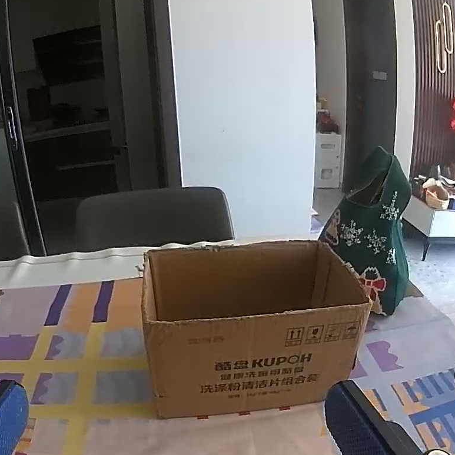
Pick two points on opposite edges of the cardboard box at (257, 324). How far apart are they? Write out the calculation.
Real span ≈ 20.6 cm
Edges: (251, 244), (264, 409)
Apparent span = √((264 - 251)² + (409 - 244)²) = 166 px
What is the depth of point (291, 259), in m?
0.462
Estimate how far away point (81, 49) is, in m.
2.880
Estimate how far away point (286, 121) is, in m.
1.392
